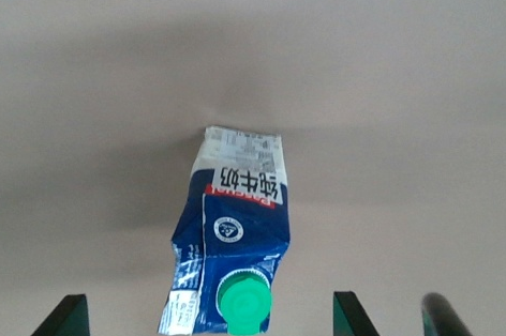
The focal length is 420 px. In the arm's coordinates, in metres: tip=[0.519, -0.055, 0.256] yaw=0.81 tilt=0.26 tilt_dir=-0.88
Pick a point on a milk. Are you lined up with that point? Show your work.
Milk: at (231, 232)
Spot straight below the gripper: (232, 112)
Error right in the picture ≈ 0.005 m
Error up in the picture ≈ -0.017 m
Picture right, in the arm's axes = (cos(yaw), sin(yaw)) = (cos(0.81), sin(0.81)) = (0.689, 0.724)
Picture up, in the arm's axes = (-sin(yaw), cos(yaw)) = (-0.724, 0.689)
Move = error right × picture right + error up × picture up = 0.005 × (0.689, 0.724) + (-0.017) × (-0.724, 0.689) = (0.016, -0.008) m
Goal = tip + move = (0.519, -0.055) + (0.016, -0.008) = (0.535, -0.063) m
Distance to move = √(0.016² + (-0.008)²) = 0.018 m
Lined up (within 0.02 m)? 0.018 < 0.02, so yes
